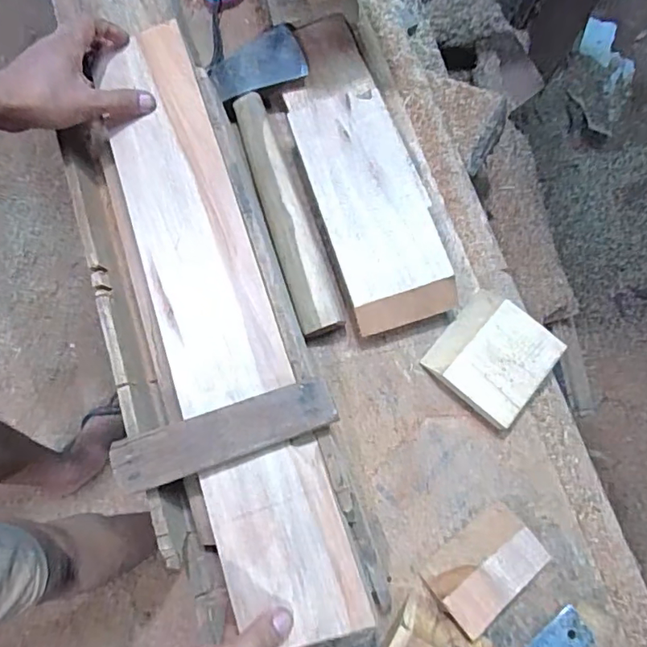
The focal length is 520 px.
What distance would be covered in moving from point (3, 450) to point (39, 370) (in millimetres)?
419

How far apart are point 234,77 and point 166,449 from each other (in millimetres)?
421

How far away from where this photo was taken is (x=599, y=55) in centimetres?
159.7

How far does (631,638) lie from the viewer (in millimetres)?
492

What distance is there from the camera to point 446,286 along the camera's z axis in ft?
1.717

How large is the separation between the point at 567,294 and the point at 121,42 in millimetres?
918

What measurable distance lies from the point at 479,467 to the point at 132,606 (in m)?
0.908

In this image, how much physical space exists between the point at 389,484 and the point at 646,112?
1.618 meters

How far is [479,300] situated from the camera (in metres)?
0.553

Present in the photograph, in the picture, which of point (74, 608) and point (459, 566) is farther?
point (74, 608)

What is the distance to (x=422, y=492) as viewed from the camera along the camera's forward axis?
0.522 meters

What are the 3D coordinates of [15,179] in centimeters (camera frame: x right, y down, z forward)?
(-77.3, -36.1, 131.2)

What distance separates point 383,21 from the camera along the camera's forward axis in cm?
66.9

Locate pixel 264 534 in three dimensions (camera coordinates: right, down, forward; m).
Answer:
(-0.049, 0.173, 0.433)

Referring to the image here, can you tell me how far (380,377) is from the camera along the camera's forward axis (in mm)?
549

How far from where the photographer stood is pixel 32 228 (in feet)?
4.222

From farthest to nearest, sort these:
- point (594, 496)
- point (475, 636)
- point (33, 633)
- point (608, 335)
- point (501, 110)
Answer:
point (608, 335) → point (33, 633) → point (501, 110) → point (594, 496) → point (475, 636)

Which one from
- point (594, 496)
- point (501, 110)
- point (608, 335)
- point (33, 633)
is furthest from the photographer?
point (608, 335)

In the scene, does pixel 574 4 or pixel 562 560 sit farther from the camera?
pixel 574 4

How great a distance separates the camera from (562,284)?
1068 millimetres

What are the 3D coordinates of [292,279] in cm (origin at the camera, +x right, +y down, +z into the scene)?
(-3.2, -4.6, 54.4)

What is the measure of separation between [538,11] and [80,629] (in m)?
1.666

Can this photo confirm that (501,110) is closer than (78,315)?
Yes
